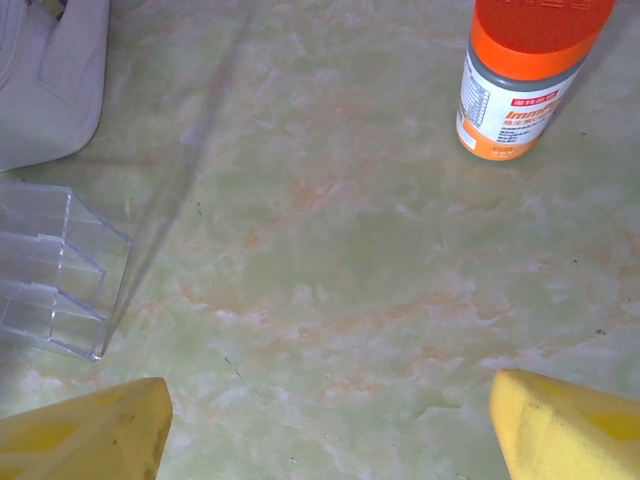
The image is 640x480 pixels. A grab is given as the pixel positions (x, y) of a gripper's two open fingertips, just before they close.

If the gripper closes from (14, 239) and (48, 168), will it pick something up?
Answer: No

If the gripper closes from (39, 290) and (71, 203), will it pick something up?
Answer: No

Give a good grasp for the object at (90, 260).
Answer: [[57, 259], [91, 183]]

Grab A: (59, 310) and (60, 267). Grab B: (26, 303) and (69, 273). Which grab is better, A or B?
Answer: A

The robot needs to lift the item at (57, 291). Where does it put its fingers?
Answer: [[50, 306], [65, 266]]

